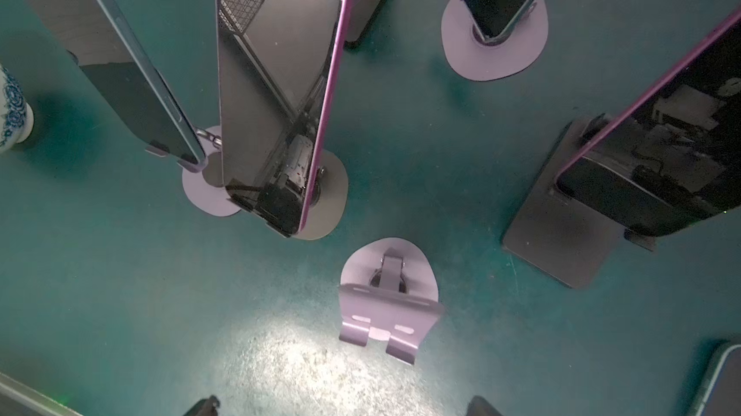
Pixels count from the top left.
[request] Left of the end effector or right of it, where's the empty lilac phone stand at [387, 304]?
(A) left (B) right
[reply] B
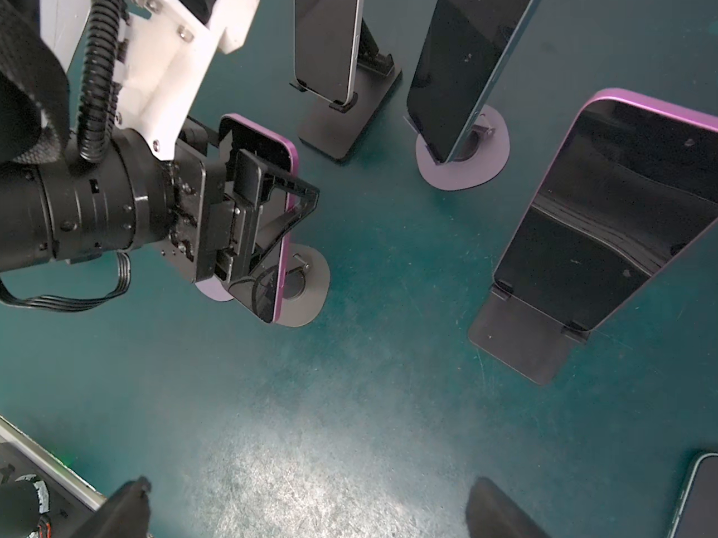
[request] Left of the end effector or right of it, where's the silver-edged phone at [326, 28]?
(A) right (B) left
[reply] A
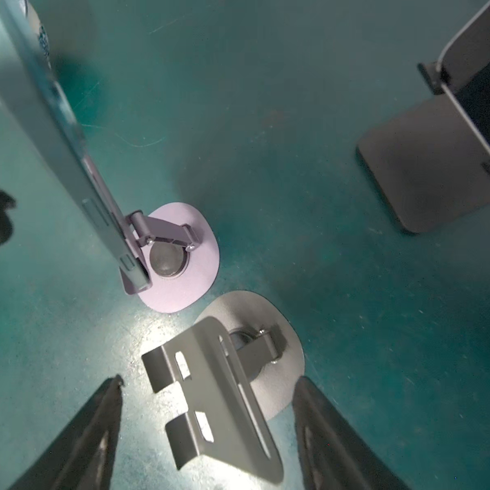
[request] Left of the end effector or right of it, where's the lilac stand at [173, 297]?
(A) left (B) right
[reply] A
